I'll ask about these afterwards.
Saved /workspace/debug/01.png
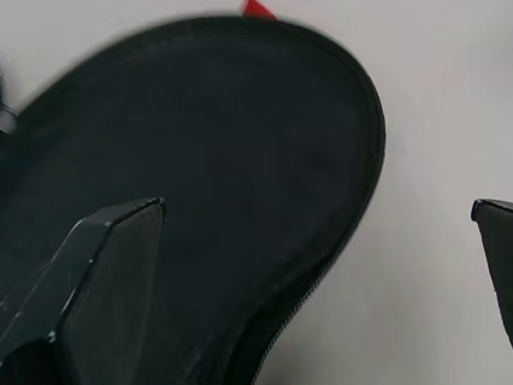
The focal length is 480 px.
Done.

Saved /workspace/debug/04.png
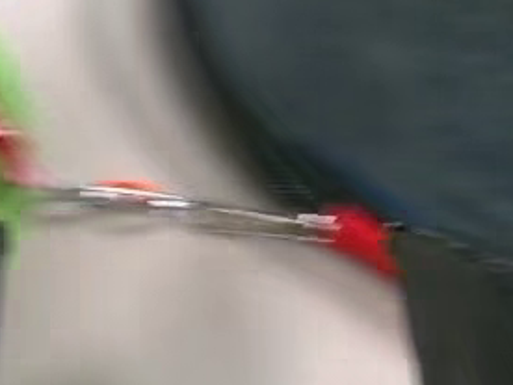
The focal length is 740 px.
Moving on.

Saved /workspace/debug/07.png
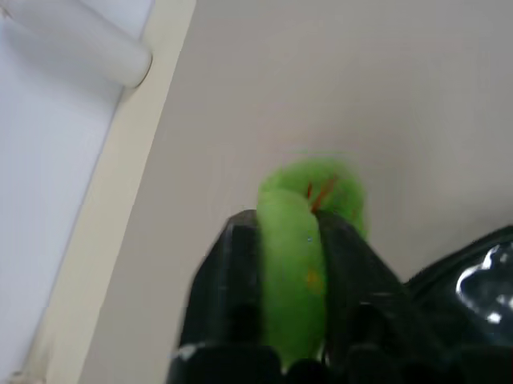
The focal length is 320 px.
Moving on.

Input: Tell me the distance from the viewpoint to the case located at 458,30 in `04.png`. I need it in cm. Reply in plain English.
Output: It's 20.5 cm away.
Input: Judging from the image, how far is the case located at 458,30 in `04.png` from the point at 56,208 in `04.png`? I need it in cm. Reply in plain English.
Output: approx 11.9 cm
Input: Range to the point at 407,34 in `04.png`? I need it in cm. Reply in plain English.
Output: Close to 19.7 cm.
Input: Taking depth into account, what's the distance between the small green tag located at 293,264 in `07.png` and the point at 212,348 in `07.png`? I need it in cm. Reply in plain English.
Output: About 2.3 cm, straight-line.
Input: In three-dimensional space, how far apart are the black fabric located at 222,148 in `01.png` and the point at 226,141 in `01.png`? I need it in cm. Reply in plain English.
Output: Approximately 0.4 cm.
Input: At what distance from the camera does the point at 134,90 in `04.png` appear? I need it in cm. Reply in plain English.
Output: The point at 134,90 in `04.png` sits about 17.8 cm away.
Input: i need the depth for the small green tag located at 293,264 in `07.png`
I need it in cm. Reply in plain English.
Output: The small green tag located at 293,264 in `07.png` sits about 6.6 cm away.
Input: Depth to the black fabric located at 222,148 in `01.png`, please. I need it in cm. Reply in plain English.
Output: Close to 21.8 cm.
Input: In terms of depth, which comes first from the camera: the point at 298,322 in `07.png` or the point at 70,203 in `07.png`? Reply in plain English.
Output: The point at 298,322 in `07.png`.
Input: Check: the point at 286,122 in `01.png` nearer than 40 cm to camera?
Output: yes
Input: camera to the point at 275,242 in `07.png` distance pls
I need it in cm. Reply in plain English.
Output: It's about 6.9 cm away.
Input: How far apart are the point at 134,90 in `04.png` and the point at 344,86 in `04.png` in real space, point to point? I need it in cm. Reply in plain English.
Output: Straight line: 5.0 cm.
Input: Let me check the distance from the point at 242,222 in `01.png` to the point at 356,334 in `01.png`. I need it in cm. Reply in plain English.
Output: roughly 6.5 cm
